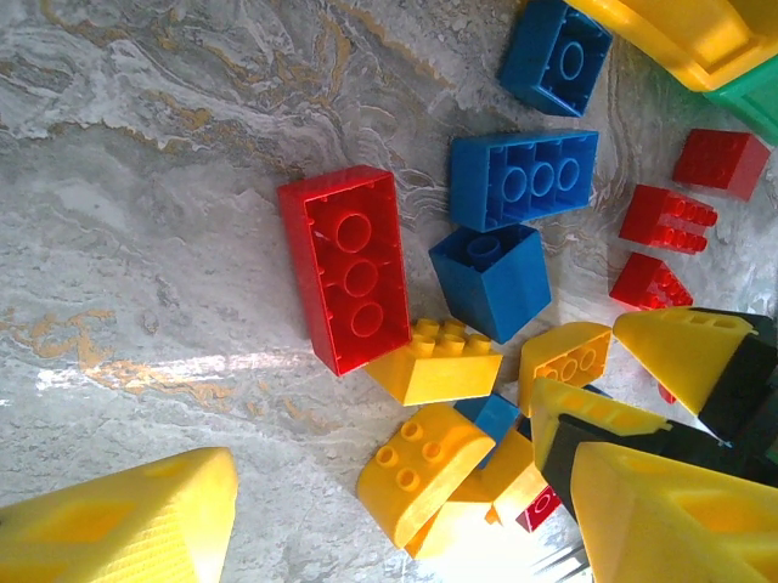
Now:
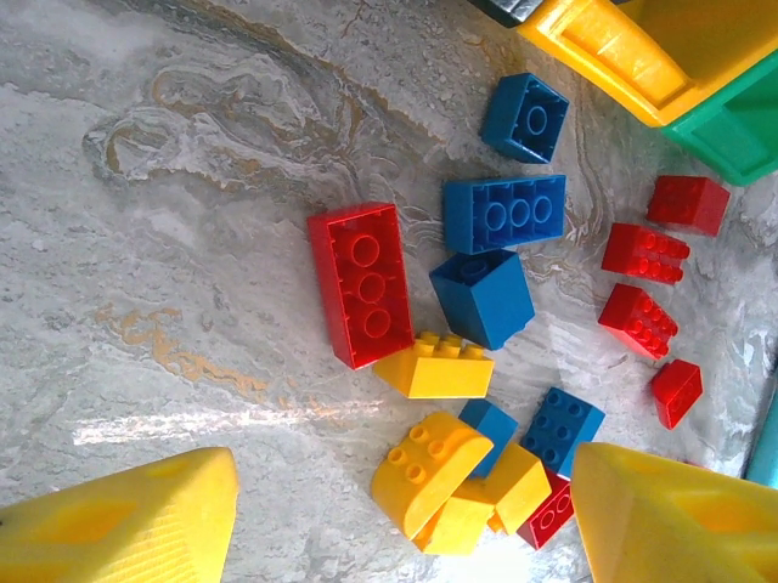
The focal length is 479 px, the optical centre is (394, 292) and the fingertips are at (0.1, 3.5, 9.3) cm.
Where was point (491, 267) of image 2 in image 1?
[506, 248]
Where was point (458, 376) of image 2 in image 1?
[460, 376]
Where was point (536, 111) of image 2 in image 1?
[572, 48]
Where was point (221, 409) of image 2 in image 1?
[176, 424]
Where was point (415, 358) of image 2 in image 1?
[412, 360]
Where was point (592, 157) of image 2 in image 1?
[623, 106]
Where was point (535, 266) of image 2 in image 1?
[549, 237]
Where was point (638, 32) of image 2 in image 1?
out of view
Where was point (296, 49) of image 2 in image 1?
out of view
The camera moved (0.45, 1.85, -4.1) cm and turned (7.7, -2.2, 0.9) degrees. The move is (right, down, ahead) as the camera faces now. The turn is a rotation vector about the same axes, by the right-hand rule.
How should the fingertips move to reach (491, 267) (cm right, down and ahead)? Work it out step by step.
Match in image 1: (506, 248)
Lens distortion: small
Without the rotation = (506, 248) rotated by (-7.7, 2.2, -0.9) degrees = (525, 310)
Shift in y = 310 - 267 = 43 px
Pixels from centre = 310 - 292 = 18 px
Depth = (focal length × move down - pixels from centre × move ahead) / shift = (479 × 1.85 - 18 × (-4.1)) / 43 = (886.15 - (-73.8)) / 43 = 959.95 / 43 = 22.3 cm
Right of the camera = (x - centre x) × depth / focal length = (491 - 394) × 22.3 / 479 = 4.5 cm
Down from the camera = (y - centre y) × depth / focal length = (267 - 292) × 22.3 / 479 = -1.2 cm
Offset = (right, down, depth) - fingertips = (4.5, -1.2, 22.3) - (0.1, 3.5, 9.3) = (4.4, -4.7, 13.0) cm
Between the fingers? no
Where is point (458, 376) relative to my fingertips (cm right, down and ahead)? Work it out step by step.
Match in image 1: (460, 376)
Lens distortion: small
Without the rotation = (460, 376) rotated by (-7.7, 2.2, -0.9) degrees = (483, 444)
Shift in y = 444 - 376 = 68 px
Pixels from centre = 444 - 292 = 152 px
Depth = (focal length × move down - pixels from centre × move ahead) / shift = (479 × 1.85 - 152 × (-4.1)) / 68 = (886.15 - (-623.2)) / 68 = 1509.35 / 68 = 22.2 cm
Right of the camera = (x - centre x) × depth / focal length = (458 - 394) × 22.2 / 479 = 3.0 cm
Down from the camera = (y - centre y) × depth / focal length = (376 - 292) × 22.2 / 479 = 3.9 cm
Offset = (right, down, depth) - fingertips = (3.0, 3.9, 22.2) - (0.1, 3.5, 9.3) = (2.9, 0.4, 12.9) cm
Between the fingers? no
